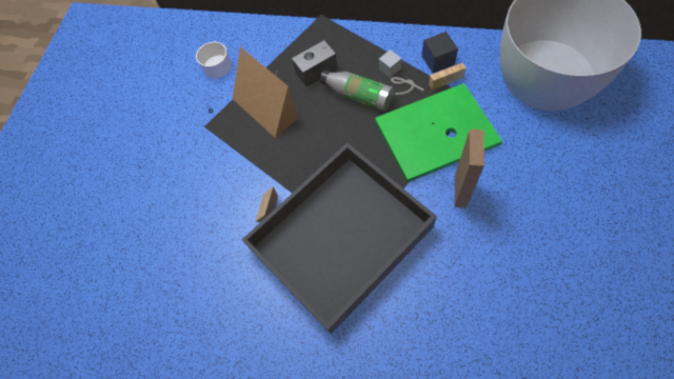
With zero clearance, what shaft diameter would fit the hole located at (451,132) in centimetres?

around 2.2 centimeters

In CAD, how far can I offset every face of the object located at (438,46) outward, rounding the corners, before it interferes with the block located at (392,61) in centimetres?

around 5.4 centimeters

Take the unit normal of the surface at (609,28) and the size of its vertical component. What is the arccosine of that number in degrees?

around 83°

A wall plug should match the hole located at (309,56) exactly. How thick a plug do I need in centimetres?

around 2.3 centimeters

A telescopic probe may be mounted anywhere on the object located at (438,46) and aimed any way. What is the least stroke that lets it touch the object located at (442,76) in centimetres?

around 2.2 centimeters

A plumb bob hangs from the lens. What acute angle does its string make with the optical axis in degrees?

around 25°

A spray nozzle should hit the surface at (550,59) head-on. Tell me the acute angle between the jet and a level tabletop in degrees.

around 90°

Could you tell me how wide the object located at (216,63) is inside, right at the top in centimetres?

around 6.5 centimeters

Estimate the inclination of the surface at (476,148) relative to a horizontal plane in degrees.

around 0°

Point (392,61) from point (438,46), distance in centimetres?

around 9.8 centimeters

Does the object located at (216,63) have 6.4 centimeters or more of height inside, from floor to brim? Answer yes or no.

no

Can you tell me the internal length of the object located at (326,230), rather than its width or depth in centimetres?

around 24.9 centimeters

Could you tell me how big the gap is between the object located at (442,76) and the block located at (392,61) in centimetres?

around 7.3 centimeters

